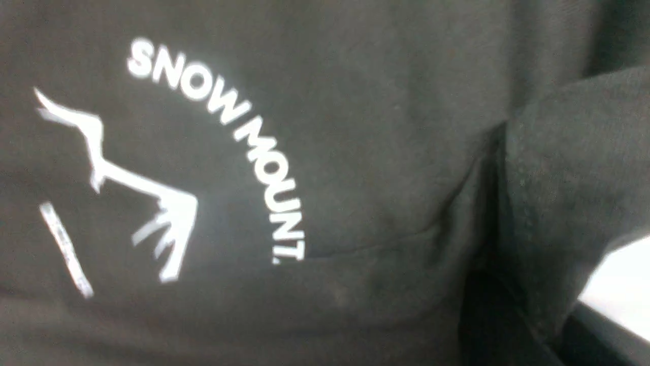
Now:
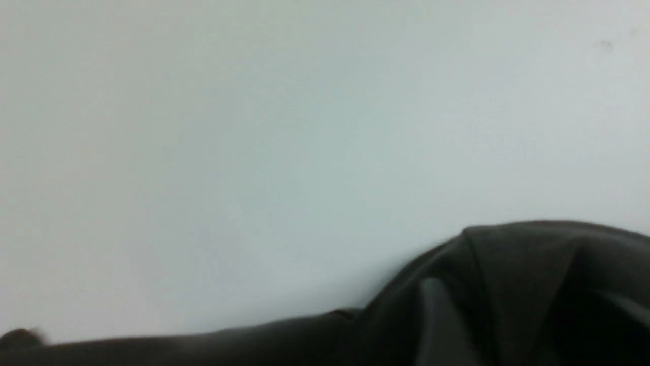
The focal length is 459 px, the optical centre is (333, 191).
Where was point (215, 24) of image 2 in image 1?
out of view
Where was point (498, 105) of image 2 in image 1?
out of view
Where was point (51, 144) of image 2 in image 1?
out of view
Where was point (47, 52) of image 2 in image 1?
out of view
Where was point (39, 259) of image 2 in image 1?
out of view
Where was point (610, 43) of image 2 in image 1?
out of view
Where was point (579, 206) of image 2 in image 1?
out of view
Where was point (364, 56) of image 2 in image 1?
out of view
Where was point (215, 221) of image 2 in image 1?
out of view
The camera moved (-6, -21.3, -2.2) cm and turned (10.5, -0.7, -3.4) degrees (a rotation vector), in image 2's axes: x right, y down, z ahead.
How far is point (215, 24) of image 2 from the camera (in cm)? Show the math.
Match in image 1: out of view, so can't triangulate
Estimated depth: about 16.4 cm
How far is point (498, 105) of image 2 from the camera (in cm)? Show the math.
Match in image 1: out of view, so can't triangulate
Estimated depth: about 14.7 cm
